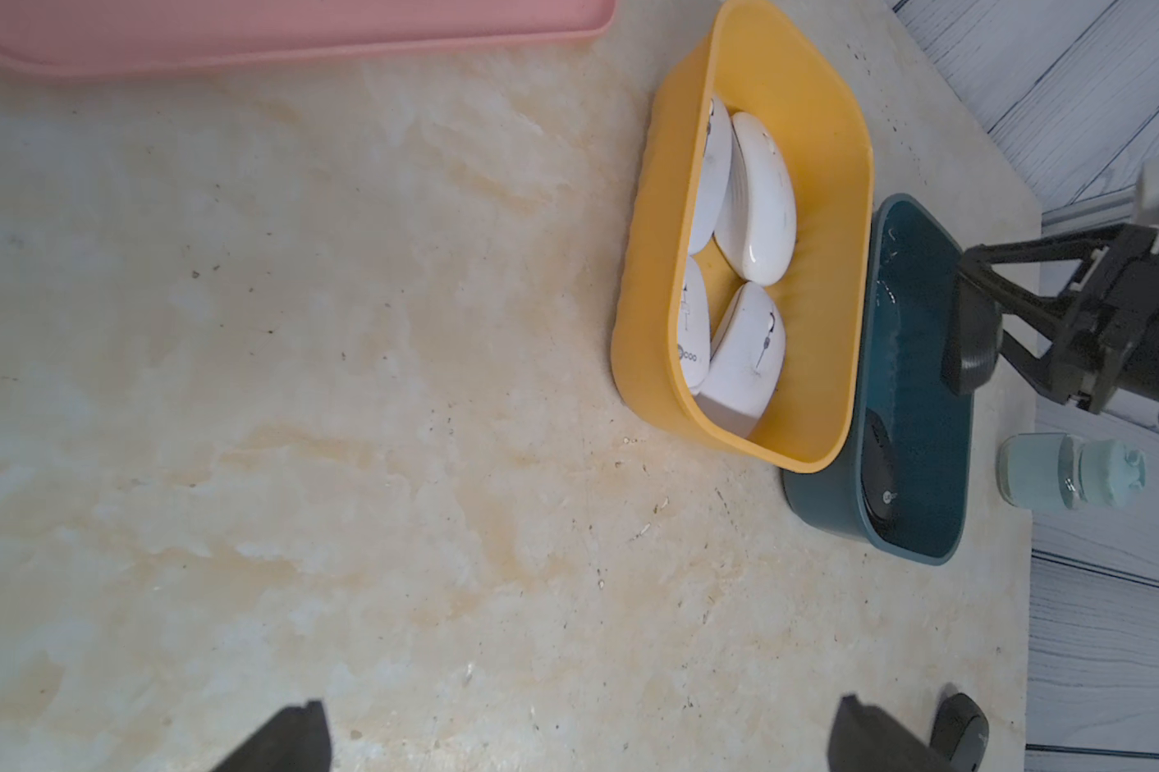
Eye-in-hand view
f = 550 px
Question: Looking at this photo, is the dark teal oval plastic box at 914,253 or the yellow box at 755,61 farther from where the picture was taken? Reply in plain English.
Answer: The dark teal oval plastic box is more distant.

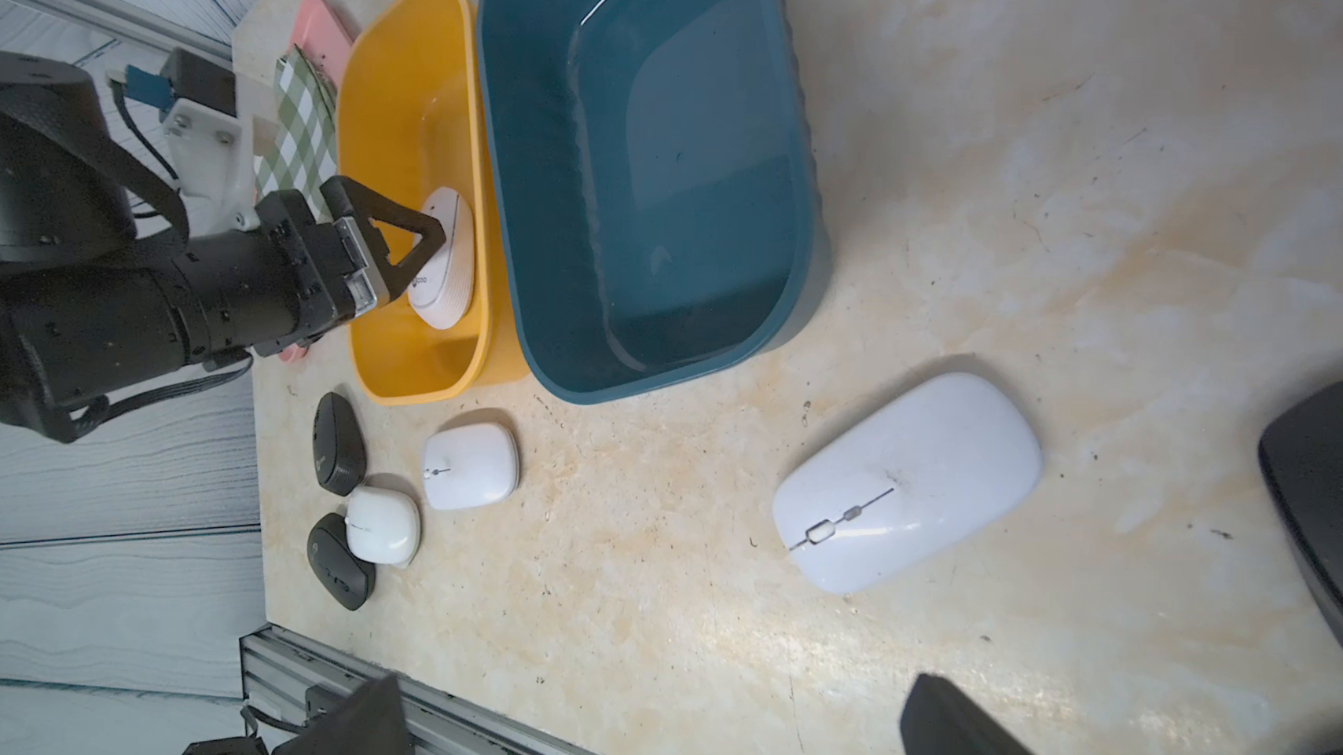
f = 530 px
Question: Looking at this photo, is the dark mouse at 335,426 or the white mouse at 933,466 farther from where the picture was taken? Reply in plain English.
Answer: The dark mouse is more distant.

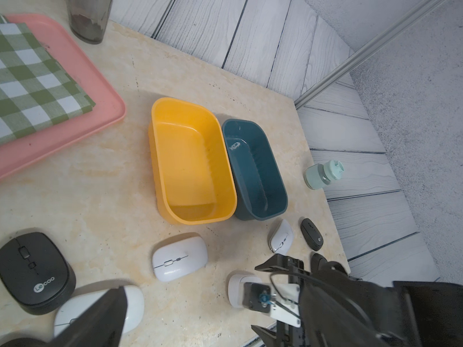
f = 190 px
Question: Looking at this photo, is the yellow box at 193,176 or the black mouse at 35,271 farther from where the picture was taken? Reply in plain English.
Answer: The yellow box is more distant.

